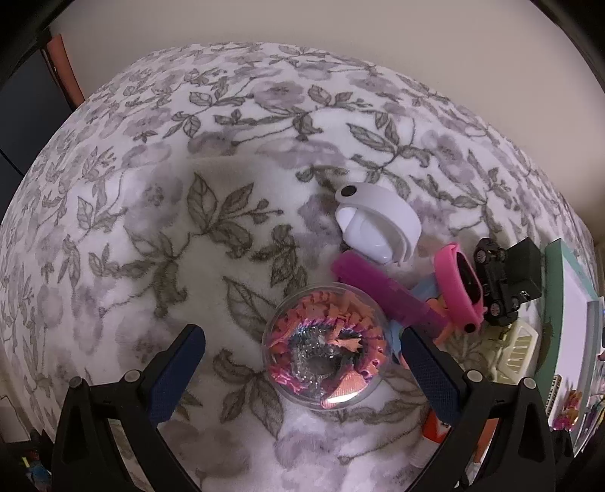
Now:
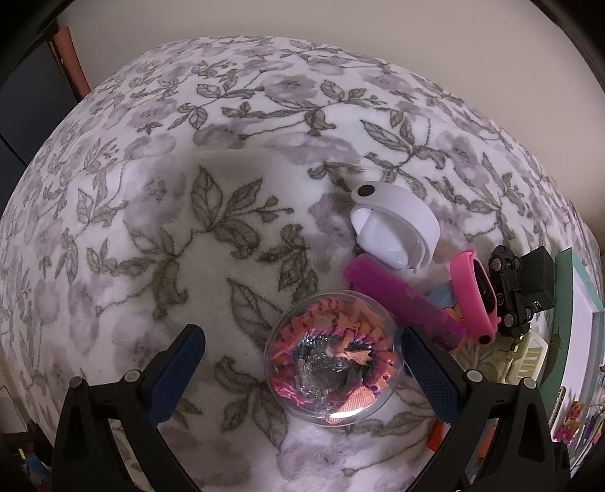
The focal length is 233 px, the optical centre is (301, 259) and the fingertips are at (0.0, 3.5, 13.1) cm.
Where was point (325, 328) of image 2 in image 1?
[317, 318]
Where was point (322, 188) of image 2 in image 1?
[310, 190]
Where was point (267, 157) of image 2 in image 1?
[258, 162]
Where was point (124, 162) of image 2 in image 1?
[122, 170]
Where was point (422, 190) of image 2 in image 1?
[405, 188]
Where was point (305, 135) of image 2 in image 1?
[294, 140]
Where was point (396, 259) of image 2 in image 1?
[381, 254]
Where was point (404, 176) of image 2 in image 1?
[388, 176]
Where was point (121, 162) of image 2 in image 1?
[119, 170]
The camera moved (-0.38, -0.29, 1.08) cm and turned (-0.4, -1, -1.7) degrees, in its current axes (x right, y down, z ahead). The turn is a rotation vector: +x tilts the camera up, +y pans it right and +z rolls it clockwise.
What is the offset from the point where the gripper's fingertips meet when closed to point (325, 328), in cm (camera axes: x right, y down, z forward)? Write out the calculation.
In image 1: (317, 318)
Lens distortion: too large to triangulate
Depth ≈ 10.6 cm
Right of the camera = (x - centre x) · depth / focal length = (325 - 301) · 10.6 / 233 = 1.1 cm
Down from the camera = (y - centre y) · depth / focal length = (328 - 259) · 10.6 / 233 = 3.1 cm
From the fingertips = (right, down, depth) - fingertips = (1.1, 3.1, 10.6) - (0.0, 3.5, 13.1) = (1.1, -0.4, -2.5) cm
Between the fingers? yes
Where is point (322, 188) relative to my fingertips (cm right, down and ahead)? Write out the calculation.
In image 1: (310, 190)
Lens distortion: small
Without the rotation = (310, 190) rotated by (0.4, 1, 1.7) degrees = (316, 189)
Disparity in x = 316 - 322 = -6 px, too small to triangulate
Depth ≈ 15.9 cm
Right of the camera ≈ 1.5 cm
Down from the camera ≈ -5.0 cm
From the fingertips = (right, down, depth) - fingertips = (1.5, -5.0, 15.9) - (0.0, 3.5, 13.1) = (1.5, -8.5, 2.8) cm
Between the fingers? no
